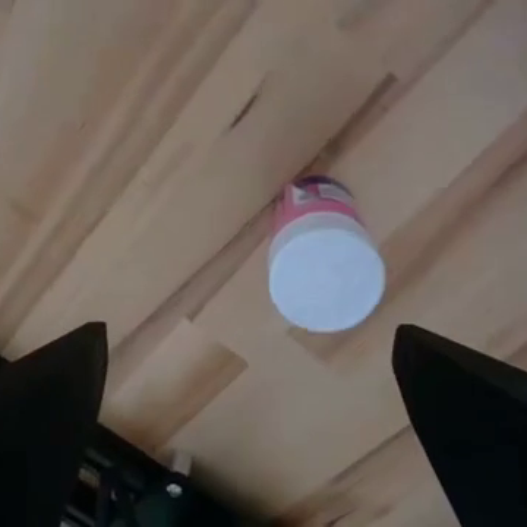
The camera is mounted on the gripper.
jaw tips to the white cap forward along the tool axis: 4.7 cm.
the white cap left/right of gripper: Right.
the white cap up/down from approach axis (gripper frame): Up by 0.5 cm.
